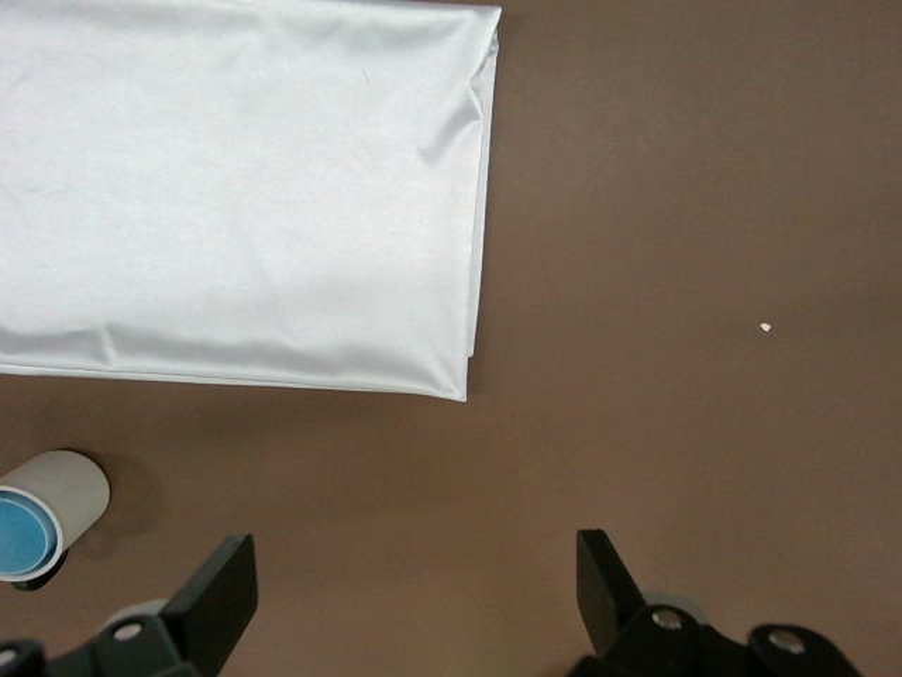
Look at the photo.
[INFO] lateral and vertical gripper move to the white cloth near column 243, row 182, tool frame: 178 mm to the left / 164 mm up
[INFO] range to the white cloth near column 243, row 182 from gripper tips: 428 mm
